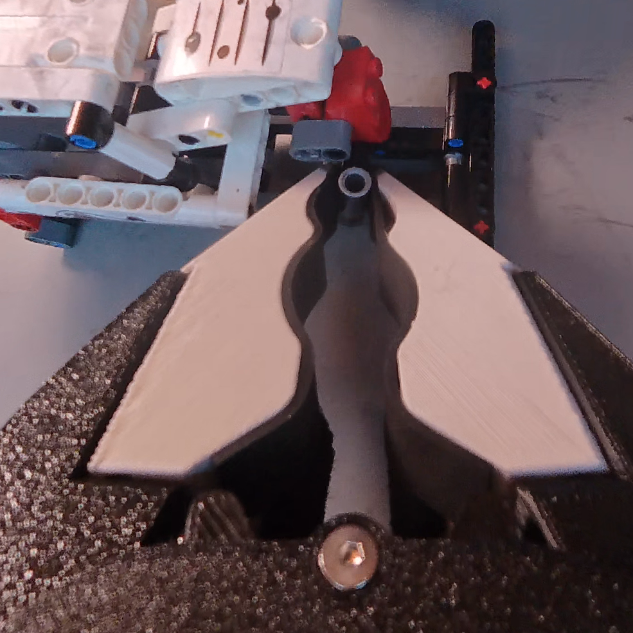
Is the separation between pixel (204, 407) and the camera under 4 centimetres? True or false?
false
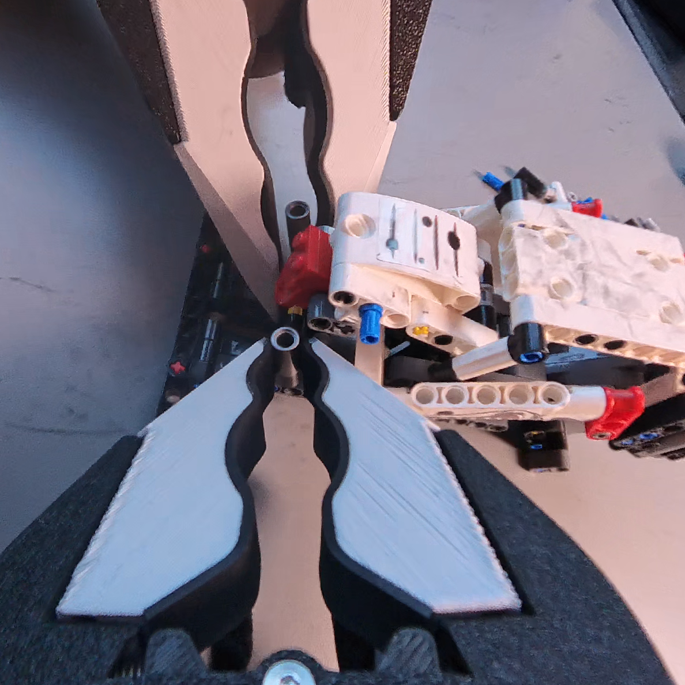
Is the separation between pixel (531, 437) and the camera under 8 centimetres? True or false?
false
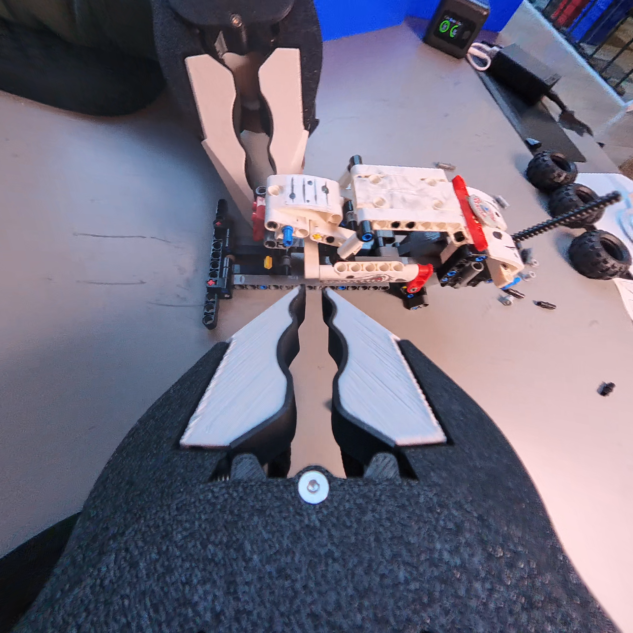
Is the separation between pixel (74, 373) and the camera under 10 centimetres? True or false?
false
